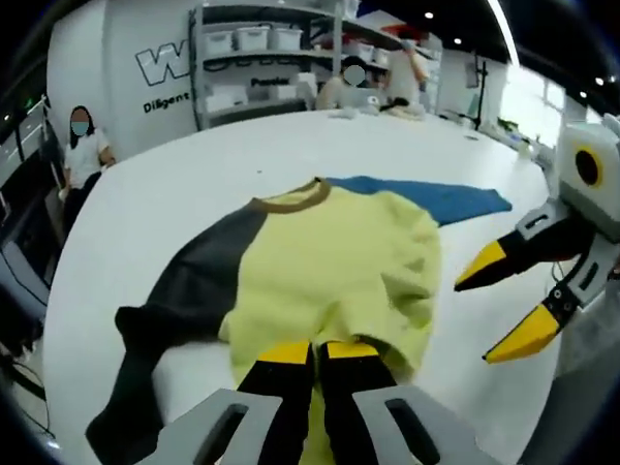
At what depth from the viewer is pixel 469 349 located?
146 mm

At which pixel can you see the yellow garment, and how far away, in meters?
[329,268], 0.225 meters

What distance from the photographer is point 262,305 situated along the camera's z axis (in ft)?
0.619

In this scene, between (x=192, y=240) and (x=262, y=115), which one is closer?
(x=192, y=240)

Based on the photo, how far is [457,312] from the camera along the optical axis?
180mm

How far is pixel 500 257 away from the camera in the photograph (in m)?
0.112

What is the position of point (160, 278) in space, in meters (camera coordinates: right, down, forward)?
(-0.168, 0.051, 0.201)

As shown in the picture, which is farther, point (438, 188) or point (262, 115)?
point (262, 115)

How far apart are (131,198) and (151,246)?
223 millimetres

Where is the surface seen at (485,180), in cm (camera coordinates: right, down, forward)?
(49.0, -14.9, 45.9)

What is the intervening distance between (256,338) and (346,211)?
20.7 centimetres

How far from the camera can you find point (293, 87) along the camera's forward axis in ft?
6.525

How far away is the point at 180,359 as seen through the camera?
145 millimetres

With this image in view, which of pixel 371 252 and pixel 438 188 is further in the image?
pixel 438 188

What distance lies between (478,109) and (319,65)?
7.181 feet

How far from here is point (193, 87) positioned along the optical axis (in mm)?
1751

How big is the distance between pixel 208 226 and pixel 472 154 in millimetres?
918

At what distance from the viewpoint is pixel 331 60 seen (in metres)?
2.416
